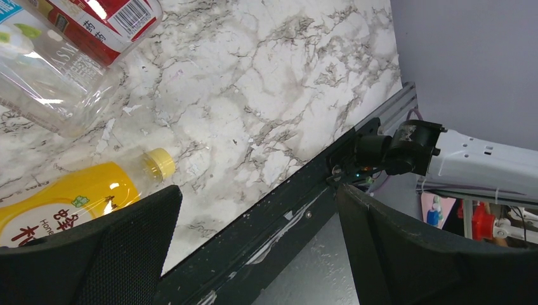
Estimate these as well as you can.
Query: In the direction the gripper is pointing, how far off is the bottle located at 58,87?
Result: roughly 70 millimetres
Query: I need to center on the bottle located at 58,87. Shift left or right?
Result: left
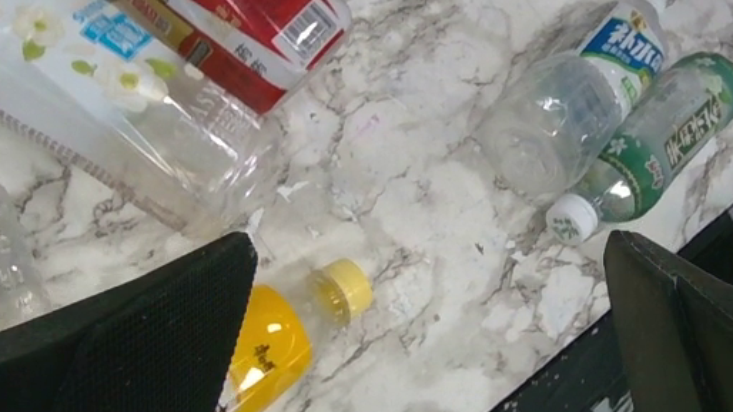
Query: In the direction the gripper is pointing, how far off is the yellow bottle located at 320,305?
Result: roughly 63 millimetres
Query: I need to center on the green bottle located at 689,109. Shift left or right?
Result: right
